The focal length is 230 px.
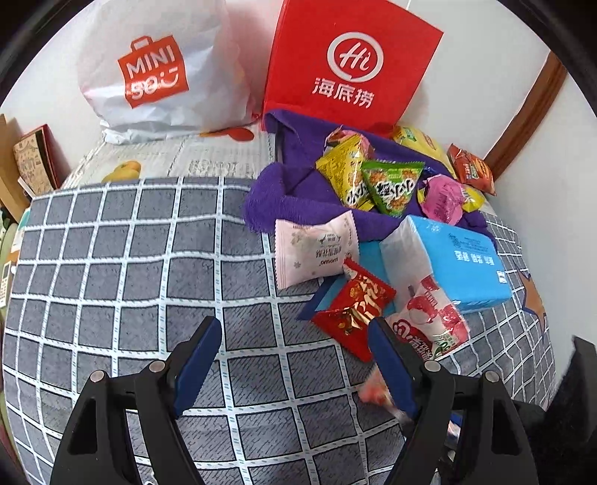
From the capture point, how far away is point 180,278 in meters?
0.16

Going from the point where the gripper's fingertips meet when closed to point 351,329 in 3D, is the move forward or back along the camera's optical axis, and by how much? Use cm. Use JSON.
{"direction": "forward", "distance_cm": 2.7}

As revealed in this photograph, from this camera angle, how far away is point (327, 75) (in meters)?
0.25

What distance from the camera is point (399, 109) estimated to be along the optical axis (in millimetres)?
290

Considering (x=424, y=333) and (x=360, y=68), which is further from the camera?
(x=360, y=68)

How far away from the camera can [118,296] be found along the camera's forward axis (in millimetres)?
140

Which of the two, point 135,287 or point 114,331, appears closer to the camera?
point 114,331

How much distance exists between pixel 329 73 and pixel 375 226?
24.2cm

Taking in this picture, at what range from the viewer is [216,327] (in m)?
0.10

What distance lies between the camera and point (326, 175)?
0.830ft

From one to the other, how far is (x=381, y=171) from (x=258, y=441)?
0.822 feet

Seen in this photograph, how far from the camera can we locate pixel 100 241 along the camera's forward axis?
155 mm

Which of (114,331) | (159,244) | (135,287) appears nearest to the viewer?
(114,331)

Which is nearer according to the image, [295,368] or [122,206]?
[295,368]

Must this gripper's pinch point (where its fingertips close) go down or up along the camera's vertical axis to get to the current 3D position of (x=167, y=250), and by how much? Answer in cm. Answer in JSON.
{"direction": "up", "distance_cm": 4.2}

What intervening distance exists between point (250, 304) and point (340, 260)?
0.08m

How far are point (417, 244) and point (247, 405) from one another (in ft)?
0.58

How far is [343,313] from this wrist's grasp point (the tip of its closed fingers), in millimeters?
45

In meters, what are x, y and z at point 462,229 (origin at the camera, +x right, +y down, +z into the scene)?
(0.178, -0.032, 0.195)

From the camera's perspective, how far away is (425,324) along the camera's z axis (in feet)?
0.47

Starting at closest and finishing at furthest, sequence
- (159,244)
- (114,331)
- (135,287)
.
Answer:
(114,331) < (135,287) < (159,244)

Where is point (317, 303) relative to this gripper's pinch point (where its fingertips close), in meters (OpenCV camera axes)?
(0.019, 0.001, 0.050)

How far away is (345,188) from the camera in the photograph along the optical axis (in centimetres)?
23.0

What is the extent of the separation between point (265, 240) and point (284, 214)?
0.03 m

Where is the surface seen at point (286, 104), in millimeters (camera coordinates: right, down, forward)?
(-12, -234, 289)

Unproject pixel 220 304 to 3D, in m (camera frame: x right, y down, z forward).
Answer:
(-0.055, 0.034, 0.162)

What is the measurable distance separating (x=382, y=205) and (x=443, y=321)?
0.13 meters
